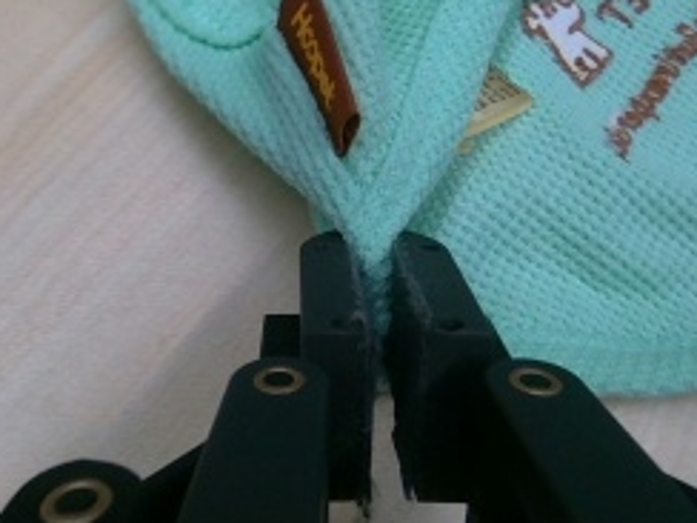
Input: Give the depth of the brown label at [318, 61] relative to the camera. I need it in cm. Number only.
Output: 10.0
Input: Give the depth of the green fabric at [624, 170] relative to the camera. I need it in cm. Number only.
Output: 12.4
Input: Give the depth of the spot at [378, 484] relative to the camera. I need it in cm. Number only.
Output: 10.1
